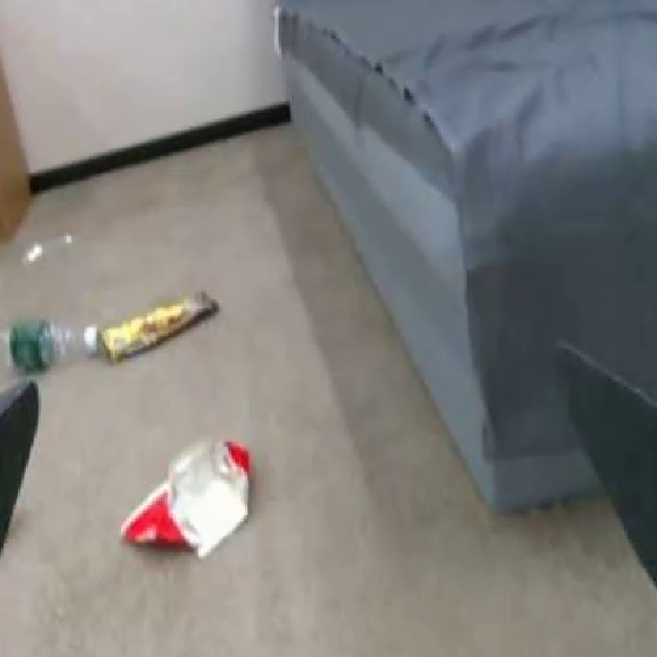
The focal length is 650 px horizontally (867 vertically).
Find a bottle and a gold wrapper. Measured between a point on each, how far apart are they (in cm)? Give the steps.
Bottle: pixel (43, 344), depth ≈ 110.3 cm
Gold wrapper: pixel (135, 337), depth ≈ 110.3 cm
Offset across the image ≈ 15.7 cm
Depth offset = 110.3 - 110.3 = 0.0 cm
Distance = √(offset across the image² + depth offset²) = √(15.7² + 0.0²) = 15.7 cm
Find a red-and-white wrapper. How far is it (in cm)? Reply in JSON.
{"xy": [196, 508], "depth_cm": 73.1}
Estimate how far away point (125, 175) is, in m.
1.960
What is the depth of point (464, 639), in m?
0.571
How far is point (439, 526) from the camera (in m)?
0.677
